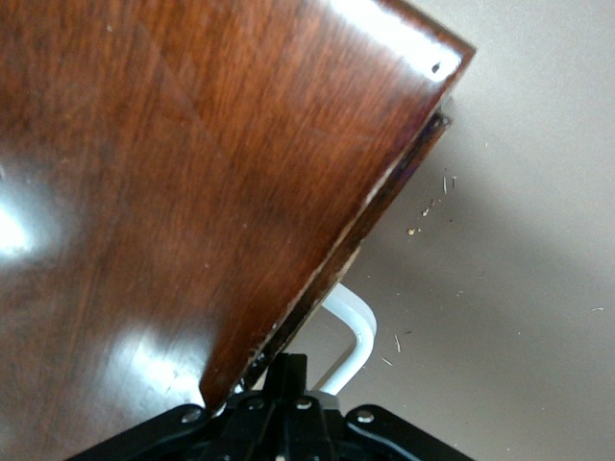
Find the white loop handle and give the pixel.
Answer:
[351,330]

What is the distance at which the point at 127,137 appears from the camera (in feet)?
0.313

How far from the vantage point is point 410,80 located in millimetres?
72

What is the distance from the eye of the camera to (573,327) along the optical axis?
0.276 m

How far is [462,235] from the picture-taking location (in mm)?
281

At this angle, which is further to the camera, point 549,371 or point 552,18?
point 549,371

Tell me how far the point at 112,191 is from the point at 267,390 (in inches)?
3.17

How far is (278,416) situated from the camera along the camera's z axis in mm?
112

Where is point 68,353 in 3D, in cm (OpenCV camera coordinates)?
(-8.6, 4.2, 13.1)

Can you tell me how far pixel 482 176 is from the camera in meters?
0.264

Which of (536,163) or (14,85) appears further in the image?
(536,163)

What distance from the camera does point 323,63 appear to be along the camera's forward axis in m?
0.075

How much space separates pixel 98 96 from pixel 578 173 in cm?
27.7

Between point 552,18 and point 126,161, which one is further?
point 552,18

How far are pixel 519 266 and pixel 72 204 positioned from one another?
0.281 metres

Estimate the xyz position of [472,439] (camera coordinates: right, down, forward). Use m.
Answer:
(0.145, 0.184, 0.331)

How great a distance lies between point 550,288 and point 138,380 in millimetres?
278

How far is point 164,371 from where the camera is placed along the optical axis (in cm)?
11.9
